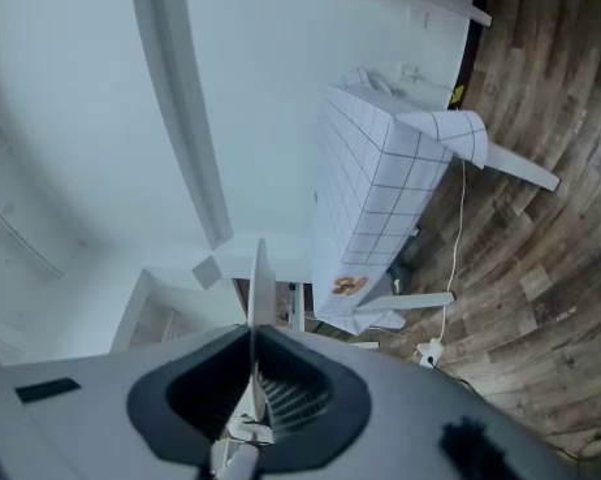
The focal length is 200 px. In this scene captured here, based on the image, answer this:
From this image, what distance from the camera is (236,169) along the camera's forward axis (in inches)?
37.20

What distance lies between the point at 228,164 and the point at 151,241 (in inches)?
33.80

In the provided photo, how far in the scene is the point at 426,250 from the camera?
112.9 centimetres

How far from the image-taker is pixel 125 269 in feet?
3.710

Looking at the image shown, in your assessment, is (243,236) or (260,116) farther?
(243,236)

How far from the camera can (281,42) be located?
515 millimetres

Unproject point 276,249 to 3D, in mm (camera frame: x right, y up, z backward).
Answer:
(-167, -65, -1380)

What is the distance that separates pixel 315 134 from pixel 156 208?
95.5 centimetres

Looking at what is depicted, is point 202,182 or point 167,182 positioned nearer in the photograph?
point 167,182

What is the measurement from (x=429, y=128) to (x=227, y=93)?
76.7 cm

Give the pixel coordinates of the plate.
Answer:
[260,280]

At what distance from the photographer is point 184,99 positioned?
2.052 feet

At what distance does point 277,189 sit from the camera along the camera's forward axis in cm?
106.8

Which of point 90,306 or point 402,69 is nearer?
point 402,69

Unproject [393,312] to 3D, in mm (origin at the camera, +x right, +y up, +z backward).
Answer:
(404, -311, -818)

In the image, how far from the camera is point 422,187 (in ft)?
1.080

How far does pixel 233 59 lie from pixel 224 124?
0.932 feet

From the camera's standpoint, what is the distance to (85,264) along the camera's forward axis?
1.070 meters
